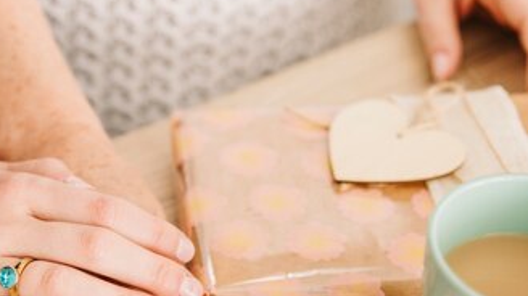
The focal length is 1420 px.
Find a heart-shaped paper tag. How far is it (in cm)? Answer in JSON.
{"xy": [388, 145], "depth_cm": 64.6}
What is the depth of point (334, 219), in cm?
61.8
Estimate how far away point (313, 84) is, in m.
0.74
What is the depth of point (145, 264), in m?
0.60
